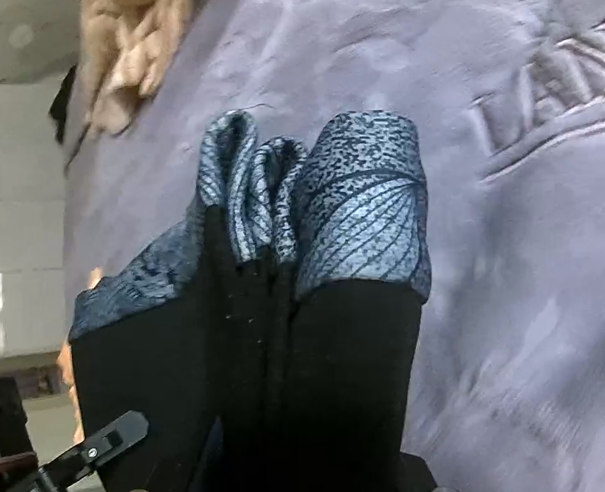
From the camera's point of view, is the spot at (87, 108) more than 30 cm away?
yes

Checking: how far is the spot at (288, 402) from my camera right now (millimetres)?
85 mm

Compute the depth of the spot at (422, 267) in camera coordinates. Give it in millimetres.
89 mm

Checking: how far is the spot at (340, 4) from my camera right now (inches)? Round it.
7 in

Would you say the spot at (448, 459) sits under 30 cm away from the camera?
yes

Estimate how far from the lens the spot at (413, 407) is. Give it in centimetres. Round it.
14 cm

